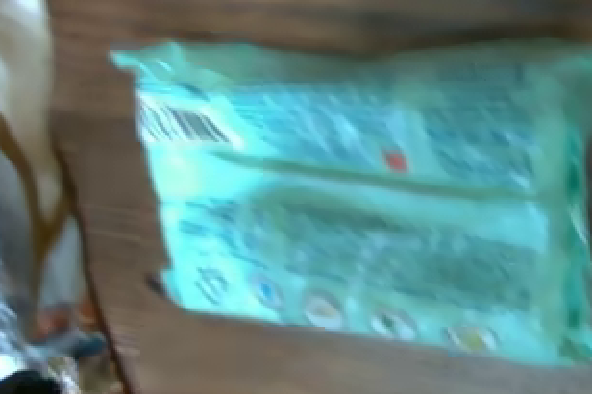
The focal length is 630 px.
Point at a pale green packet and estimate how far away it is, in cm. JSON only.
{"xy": [371, 179], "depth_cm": 13.9}
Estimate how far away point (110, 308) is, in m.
0.216
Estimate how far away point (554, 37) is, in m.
0.141
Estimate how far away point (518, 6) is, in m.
0.141
